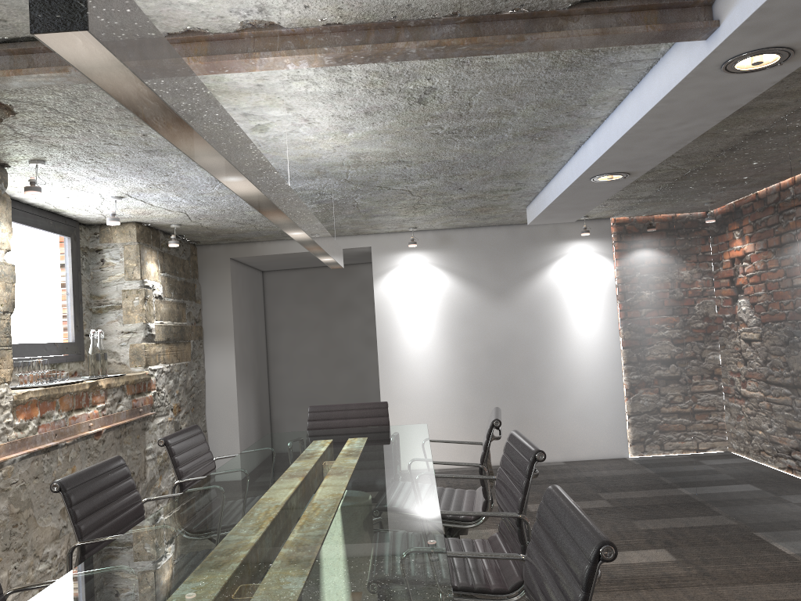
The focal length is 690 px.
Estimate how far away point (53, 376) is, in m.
3.844
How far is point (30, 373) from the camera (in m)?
3.612
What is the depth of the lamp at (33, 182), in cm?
326.9
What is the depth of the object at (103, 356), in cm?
438.5
